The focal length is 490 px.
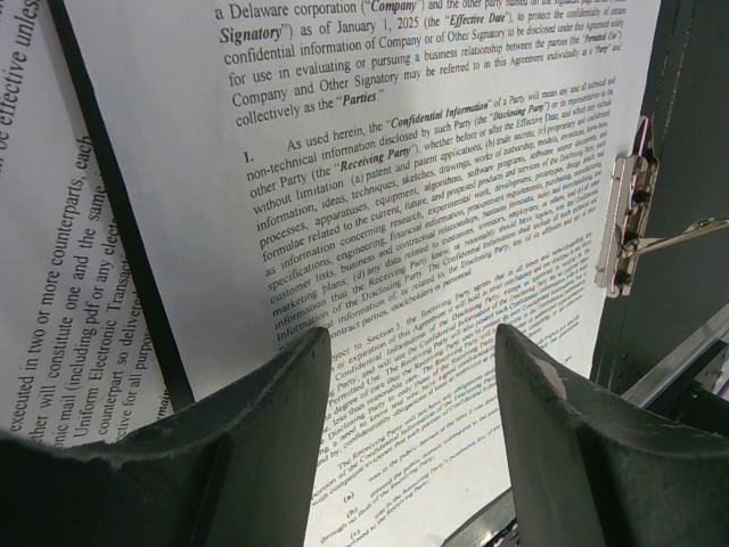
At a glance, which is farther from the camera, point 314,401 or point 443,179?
point 443,179

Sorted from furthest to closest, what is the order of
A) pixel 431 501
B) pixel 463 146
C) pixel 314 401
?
pixel 431 501, pixel 463 146, pixel 314 401

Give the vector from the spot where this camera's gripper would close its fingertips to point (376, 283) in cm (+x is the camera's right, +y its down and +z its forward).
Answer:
(-1.0, -1.6, 1.2)

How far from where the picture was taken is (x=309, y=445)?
0.392ft

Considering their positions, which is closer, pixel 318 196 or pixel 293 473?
pixel 293 473

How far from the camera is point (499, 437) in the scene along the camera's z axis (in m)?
0.244

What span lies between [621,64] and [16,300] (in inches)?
8.51

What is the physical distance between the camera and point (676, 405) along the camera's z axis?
418 mm

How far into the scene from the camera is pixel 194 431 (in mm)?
77

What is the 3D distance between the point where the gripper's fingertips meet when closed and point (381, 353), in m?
0.028

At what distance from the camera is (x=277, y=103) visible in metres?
0.121

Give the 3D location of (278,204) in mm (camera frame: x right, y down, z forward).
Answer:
(-22, -18, 131)

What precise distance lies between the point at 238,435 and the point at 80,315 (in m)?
0.059

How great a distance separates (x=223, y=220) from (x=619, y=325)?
261 mm

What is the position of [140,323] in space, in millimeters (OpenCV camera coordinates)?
(-52, 12, 122)

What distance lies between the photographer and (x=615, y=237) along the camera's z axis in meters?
0.233

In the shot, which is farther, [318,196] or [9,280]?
[318,196]

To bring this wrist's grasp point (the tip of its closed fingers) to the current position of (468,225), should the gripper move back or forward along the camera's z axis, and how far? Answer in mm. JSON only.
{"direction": "forward", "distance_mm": 27}

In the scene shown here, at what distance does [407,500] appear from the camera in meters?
0.216

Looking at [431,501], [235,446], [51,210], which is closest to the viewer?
[235,446]

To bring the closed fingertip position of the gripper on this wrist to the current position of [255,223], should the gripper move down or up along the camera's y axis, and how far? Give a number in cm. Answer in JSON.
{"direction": "up", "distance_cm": 3.2}

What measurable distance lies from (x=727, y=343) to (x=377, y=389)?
47.5cm

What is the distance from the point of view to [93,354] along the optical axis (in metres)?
0.118

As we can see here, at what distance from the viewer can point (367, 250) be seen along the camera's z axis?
0.153 m

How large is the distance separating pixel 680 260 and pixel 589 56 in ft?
0.686

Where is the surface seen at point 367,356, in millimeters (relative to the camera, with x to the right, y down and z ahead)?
(1, 28, 170)

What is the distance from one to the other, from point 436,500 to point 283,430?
16.3 centimetres
